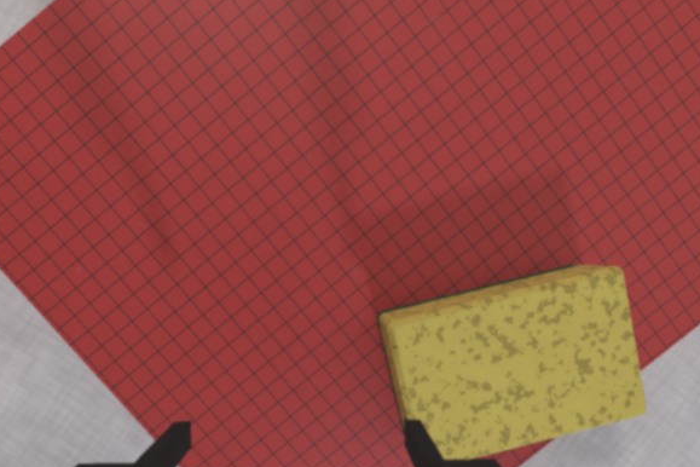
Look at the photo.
Q1. Along the approach direction, how far must the gripper still advance to reach the sponge at [515, 359]?
A1. 13 mm

Q2. Looking at the image, is the sponge at [515, 359] situated on the gripper's left or right?
A2. Right

Q3. How far to the side of the end effector does the surface at [409, 10] lie?
A3. Right: 43 mm

Q4. How far apart are the fingertips and the surface at [688, 172]?
A4. 197 mm

Q5. Looking at this photo, what's the depth of the surface at [409, 10]?
A5. 161 mm

Q6. Looking at the wrist camera feed, what's the up/down separation between the sponge at [515, 359] and the gripper's pointing line?
A6. Up: 21 mm

